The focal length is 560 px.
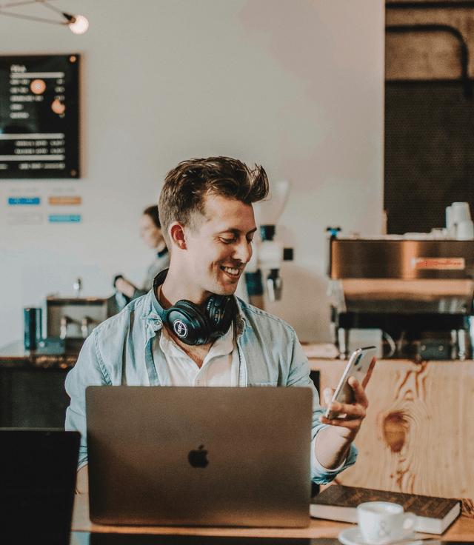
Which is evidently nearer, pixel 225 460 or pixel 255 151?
pixel 225 460

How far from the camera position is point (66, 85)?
305 centimetres

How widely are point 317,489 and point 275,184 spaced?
145 cm

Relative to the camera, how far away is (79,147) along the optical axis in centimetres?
307

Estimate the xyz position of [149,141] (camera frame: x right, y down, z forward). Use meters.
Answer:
(-0.48, -0.72, 3.08)

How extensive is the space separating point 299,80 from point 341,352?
4.86ft

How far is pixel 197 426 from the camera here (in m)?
0.89

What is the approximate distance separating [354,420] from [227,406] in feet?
1.02

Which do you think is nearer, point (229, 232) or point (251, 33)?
point (229, 232)

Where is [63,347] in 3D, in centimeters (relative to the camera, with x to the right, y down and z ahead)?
(-80, 35, 258)

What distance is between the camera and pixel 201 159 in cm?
145

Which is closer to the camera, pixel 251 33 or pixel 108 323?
pixel 108 323

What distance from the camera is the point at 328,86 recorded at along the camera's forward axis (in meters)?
2.99

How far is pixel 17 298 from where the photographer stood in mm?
3166

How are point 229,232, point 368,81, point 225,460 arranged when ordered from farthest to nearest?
point 368,81, point 229,232, point 225,460

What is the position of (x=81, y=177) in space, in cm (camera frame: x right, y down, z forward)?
(-86, -53, 311)

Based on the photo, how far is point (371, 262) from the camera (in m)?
2.35

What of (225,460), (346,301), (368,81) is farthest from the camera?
(368,81)

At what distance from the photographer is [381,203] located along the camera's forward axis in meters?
3.00

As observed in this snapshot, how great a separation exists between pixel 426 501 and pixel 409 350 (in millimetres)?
1506

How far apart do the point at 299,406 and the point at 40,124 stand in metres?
2.68

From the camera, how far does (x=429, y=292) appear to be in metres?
2.36

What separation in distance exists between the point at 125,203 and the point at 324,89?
4.06 ft
